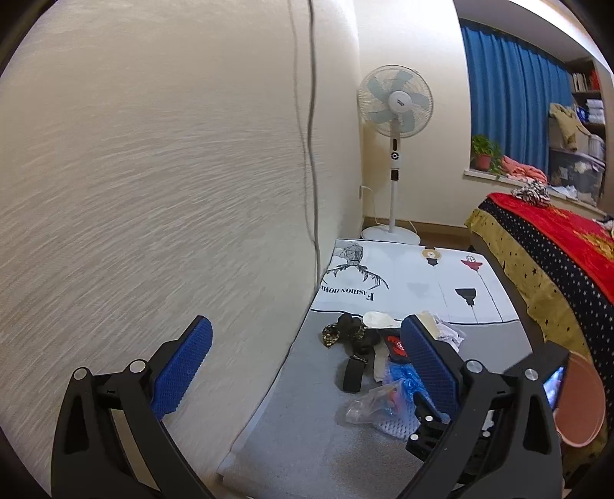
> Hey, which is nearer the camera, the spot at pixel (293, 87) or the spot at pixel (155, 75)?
The spot at pixel (155, 75)
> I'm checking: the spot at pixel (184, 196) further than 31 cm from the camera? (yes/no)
No
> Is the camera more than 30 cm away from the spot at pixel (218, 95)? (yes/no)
No
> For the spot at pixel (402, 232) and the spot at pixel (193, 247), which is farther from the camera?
The spot at pixel (402, 232)
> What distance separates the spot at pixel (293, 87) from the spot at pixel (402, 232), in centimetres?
136.0 cm
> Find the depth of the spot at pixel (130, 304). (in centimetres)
10.4 cm
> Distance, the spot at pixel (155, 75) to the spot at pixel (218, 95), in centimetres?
6.8 cm
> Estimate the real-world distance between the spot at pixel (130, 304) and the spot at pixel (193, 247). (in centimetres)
6.5 cm
